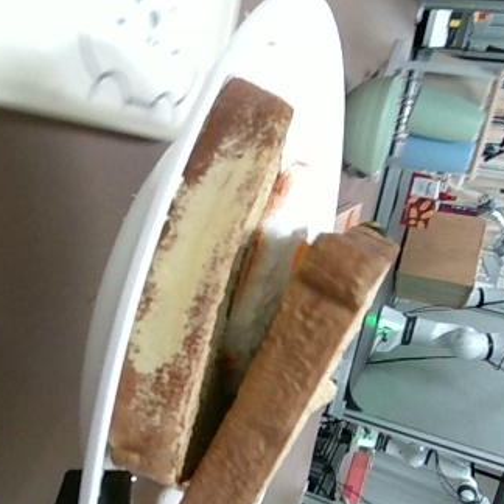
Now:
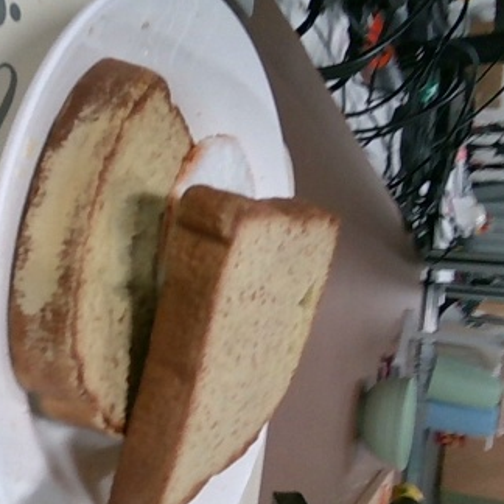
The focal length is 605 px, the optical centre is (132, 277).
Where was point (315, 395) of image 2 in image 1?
hidden
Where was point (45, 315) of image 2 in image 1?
moved
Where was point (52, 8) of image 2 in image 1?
out of view
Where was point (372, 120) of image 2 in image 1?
out of view
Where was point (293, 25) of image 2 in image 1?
out of view
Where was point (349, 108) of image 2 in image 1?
out of view
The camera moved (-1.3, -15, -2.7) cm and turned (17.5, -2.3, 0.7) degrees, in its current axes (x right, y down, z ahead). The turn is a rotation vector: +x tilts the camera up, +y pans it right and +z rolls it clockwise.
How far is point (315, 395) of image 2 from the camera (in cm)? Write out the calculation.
Match in image 1: hidden, so can't triangulate
Depth ~ 56.2 cm
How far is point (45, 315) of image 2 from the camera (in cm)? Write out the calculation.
Match in image 1: it moved, so can't triangulate
Depth ~ 14.7 cm
